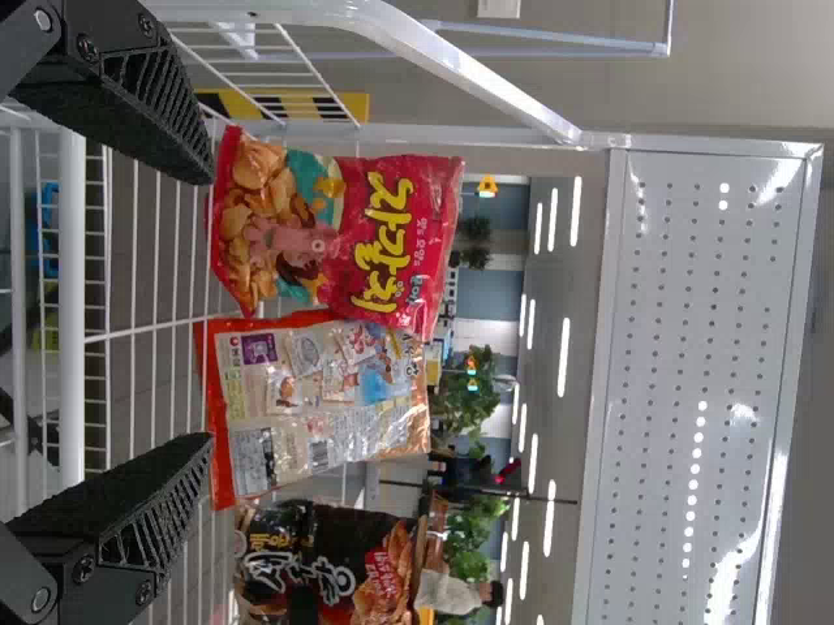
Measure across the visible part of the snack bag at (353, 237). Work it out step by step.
Actual size ≈ 21.0 cm
Edge pixels: (212, 217), (449, 251)
Size in the image = sqrt((449 - 212)^2 + (251 - 217)^2) = 239 px
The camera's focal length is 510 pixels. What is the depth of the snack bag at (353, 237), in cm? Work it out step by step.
Depth = focal length * actual size / size in the image = 510 * 21.0 / 239 = 44.8 cm
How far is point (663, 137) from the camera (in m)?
0.475
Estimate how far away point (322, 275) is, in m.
0.440
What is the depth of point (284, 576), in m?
0.482
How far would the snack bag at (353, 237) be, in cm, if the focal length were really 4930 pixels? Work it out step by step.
Depth = focal length * actual size / size in the image = 4930 * 21.0 / 239 = 433.2 cm
